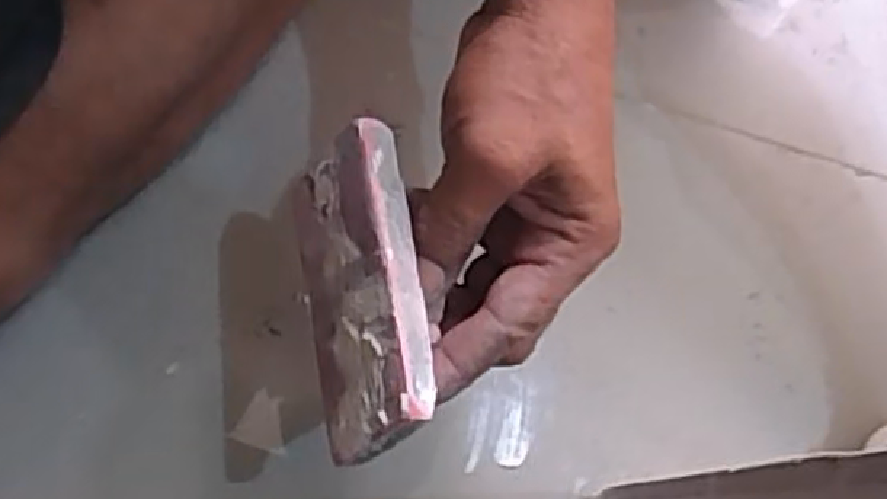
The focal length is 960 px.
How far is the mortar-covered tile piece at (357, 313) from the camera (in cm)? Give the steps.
Edge pixels: (341, 132), (389, 449)
Real span ≈ 12.1 cm
Span in the image = √((389 − 341)² + (449 − 132)²) = 321 px
Depth = focal length × real span ÷ span in the image = 960 × 12.1 ÷ 321 = 36.2 cm
